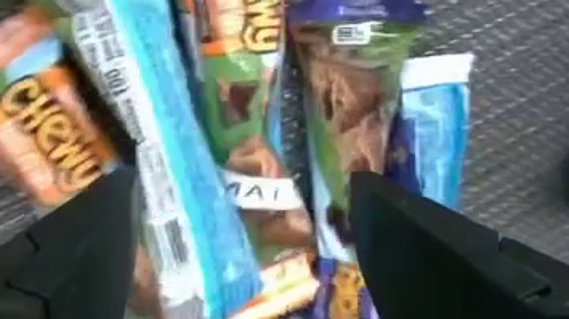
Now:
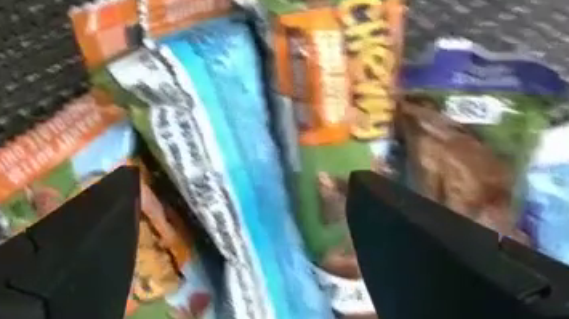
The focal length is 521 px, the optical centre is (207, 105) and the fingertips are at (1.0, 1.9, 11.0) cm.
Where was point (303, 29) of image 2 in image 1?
out of view
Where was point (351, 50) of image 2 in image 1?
out of view
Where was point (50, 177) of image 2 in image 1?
out of view
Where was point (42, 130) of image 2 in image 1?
out of view
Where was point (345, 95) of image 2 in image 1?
[239, 13]
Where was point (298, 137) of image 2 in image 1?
[201, 48]
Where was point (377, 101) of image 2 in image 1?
[266, 19]
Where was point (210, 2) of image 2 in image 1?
out of view
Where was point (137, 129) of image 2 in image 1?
[62, 37]
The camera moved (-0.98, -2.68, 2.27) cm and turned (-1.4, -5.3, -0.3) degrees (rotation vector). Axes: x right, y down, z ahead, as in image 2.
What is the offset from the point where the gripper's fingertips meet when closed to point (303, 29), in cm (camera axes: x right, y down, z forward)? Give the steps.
Match in image 1: out of view, so can't triangulate
Depth: about 11.7 cm
Right of the camera = (x - centre x) * depth / focal length = (303 - 207) * 11.7 / 521 = 2.2 cm
Down from the camera = (y - centre y) * depth / focal length = (29 - 105) * 11.7 / 521 = -1.7 cm
Offset = (right, down, depth) - fingertips = (2.2, -1.7, 11.7) - (1.0, 1.9, 11.0) = (1.2, -3.6, 0.7) cm
If I closed now, would that point be between the fingertips? no
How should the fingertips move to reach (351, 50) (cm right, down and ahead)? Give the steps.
Match in image 1: out of view, so can't triangulate
Depth: about 11.8 cm
Right of the camera = (x - centre x) * depth / focal length = (351 - 207) * 11.8 / 521 = 3.3 cm
Down from the camera = (y - centre y) * depth / focal length = (50 - 105) * 11.8 / 521 = -1.2 cm
Offset = (right, down, depth) - fingertips = (3.3, -1.2, 11.8) - (1.0, 1.9, 11.0) = (2.3, -3.1, 0.8) cm
If I closed now, would that point be between the fingertips? no
